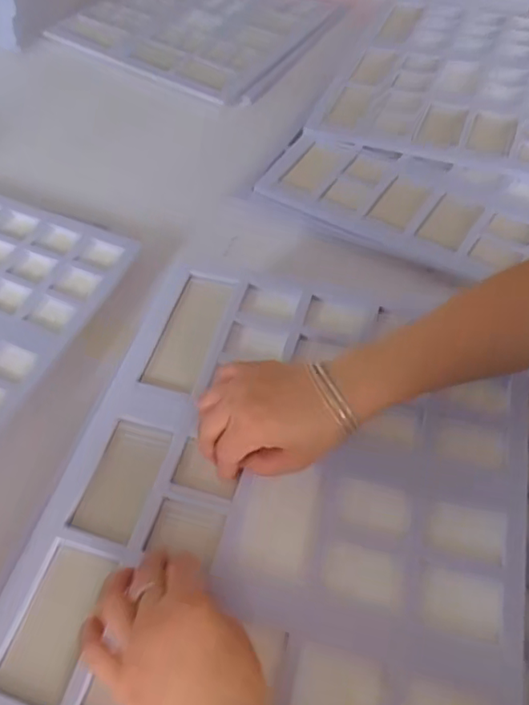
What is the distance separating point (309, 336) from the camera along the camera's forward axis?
531 mm

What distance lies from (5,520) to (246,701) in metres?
0.31

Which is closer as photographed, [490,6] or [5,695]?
[5,695]

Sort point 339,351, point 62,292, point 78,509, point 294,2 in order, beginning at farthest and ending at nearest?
point 294,2 > point 62,292 > point 339,351 > point 78,509

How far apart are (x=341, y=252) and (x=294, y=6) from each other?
61.0 cm

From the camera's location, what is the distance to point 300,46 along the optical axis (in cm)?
97.5

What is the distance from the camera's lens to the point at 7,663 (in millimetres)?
380

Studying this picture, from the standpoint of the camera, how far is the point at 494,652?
0.38 meters

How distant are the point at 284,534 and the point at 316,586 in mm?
41

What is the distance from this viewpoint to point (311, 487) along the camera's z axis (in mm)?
435

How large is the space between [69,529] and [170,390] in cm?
14.0

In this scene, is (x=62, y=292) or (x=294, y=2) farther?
(x=294, y=2)

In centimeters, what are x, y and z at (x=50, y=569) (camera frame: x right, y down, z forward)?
(-15.8, 16.0, 41.5)

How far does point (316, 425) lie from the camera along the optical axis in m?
0.39

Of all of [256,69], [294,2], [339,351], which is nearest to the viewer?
[339,351]

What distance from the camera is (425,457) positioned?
0.46m

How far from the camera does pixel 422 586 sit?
407 mm

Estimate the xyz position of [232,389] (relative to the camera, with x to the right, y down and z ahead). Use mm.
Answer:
(-24, 27, 419)

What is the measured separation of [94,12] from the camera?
3.537 ft

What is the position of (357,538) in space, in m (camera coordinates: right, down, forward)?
(0.068, 0.137, 0.423)

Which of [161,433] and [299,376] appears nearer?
[299,376]

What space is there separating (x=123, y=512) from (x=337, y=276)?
407 millimetres

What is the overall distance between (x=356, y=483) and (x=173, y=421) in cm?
16.0
